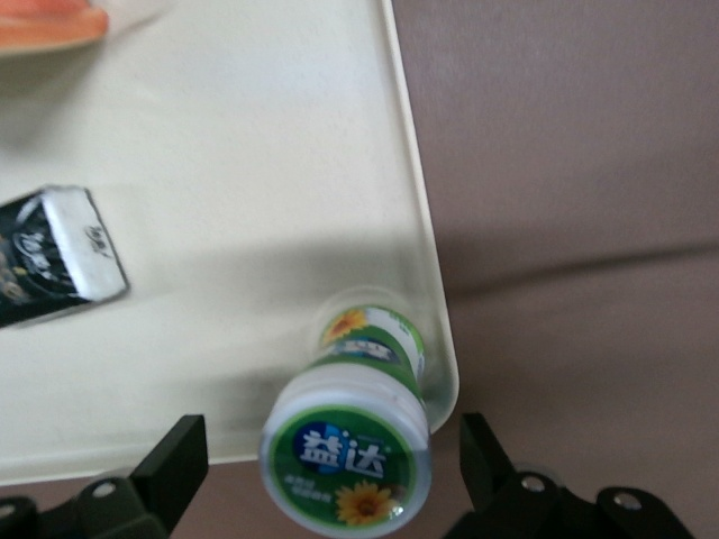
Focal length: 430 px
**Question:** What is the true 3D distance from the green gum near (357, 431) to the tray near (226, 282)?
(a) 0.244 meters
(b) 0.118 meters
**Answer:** b

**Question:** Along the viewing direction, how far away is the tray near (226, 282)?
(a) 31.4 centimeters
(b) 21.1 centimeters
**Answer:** b

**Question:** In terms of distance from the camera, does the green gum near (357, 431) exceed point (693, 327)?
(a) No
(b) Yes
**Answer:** a

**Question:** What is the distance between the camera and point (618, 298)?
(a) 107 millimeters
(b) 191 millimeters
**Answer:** b

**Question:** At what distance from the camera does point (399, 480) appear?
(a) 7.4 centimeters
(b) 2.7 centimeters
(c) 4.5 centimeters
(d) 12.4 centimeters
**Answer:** d

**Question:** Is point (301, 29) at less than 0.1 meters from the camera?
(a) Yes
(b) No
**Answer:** b

